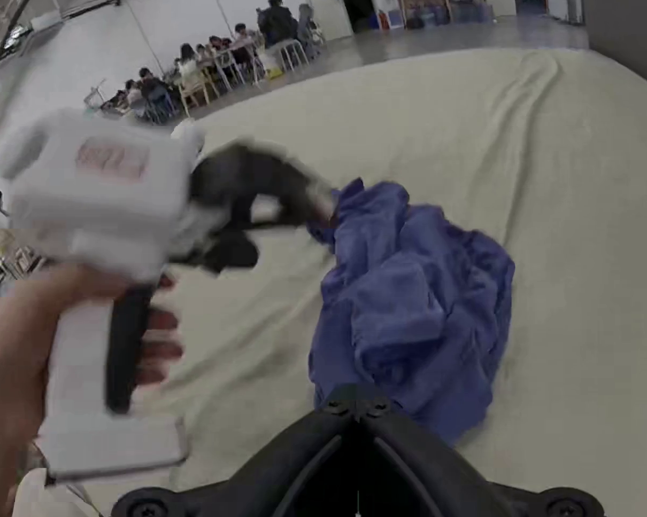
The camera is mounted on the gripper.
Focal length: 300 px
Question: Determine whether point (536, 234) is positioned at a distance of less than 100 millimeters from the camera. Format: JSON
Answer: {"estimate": false}

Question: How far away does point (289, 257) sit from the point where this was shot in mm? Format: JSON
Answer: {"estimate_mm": 419}

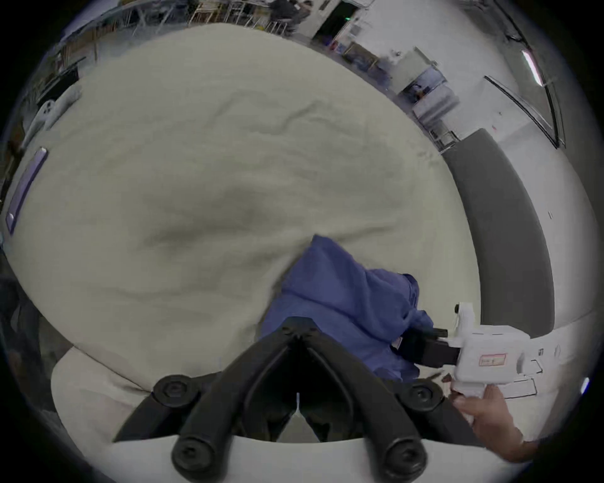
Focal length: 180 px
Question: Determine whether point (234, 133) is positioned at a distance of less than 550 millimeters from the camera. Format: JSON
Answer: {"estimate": true}

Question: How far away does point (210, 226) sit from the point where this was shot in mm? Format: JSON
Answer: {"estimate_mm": 174}

